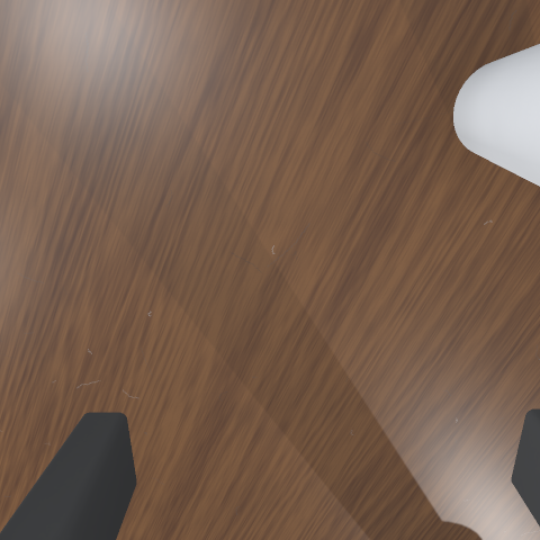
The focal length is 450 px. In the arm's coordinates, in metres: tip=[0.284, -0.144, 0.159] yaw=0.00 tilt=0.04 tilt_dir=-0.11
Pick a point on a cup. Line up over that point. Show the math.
Cup: at (538, 110)
Going straight down, the gripper lands at: (284, 235)
Offset right in the image: about 0.081 m
Offset up in the image: about 0.068 m
Image right, in the arm's axes = (cos(yaw), sin(yaw)) = (cos(0.00), sin(0.00)) = (1.000, 0.000)
Image up, in the arm's axes = (-sin(yaw), cos(yaw)) = (0.000, 1.000)
Move = offset right * image right + offset up * image up = 0.081 * (1.000, 0.000) + 0.068 * (0.000, 1.000) = (0.081, 0.068) m
Goal = tip + move = (0.284, -0.144) + (0.081, 0.068) = (0.365, -0.076) m
Length of the move = sqrt(0.081^2 + 0.068^2) = 0.106 m
Lined up before moving (within 0.02 m)? 0.106 >= 0.02, so no
